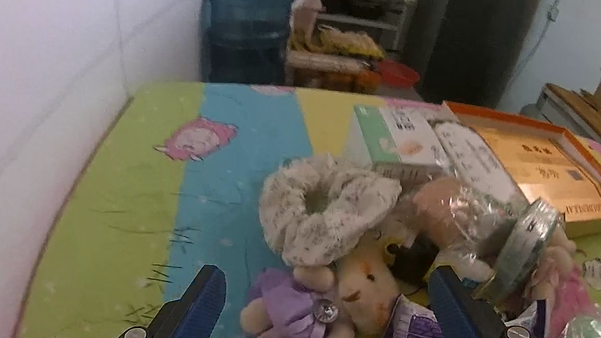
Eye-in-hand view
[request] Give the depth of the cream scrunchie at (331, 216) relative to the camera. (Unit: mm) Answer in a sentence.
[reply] The depth of the cream scrunchie at (331, 216) is 194 millimetres.
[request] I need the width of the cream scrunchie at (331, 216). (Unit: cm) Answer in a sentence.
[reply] The breadth of the cream scrunchie at (331, 216) is about 8.2 centimetres.
